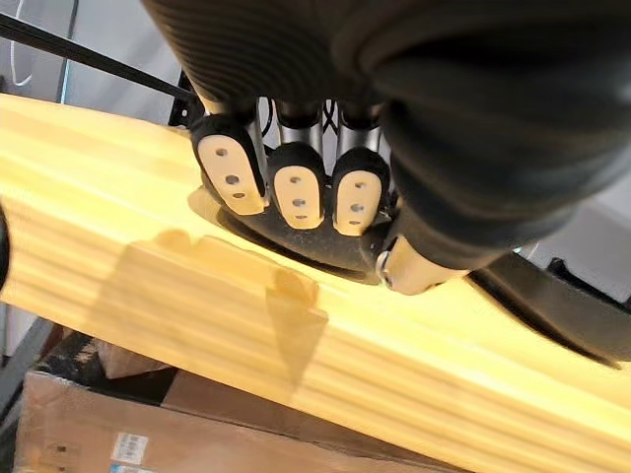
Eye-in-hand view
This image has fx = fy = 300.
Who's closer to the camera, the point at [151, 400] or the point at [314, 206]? the point at [314, 206]
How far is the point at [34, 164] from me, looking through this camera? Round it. 12 centimetres
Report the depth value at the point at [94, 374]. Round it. 29 centimetres
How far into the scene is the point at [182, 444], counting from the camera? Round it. 29 centimetres
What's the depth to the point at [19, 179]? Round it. 11 centimetres
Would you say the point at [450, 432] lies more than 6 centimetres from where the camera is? yep
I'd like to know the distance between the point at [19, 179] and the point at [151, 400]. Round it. 26 centimetres
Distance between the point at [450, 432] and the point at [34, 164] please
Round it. 21 centimetres
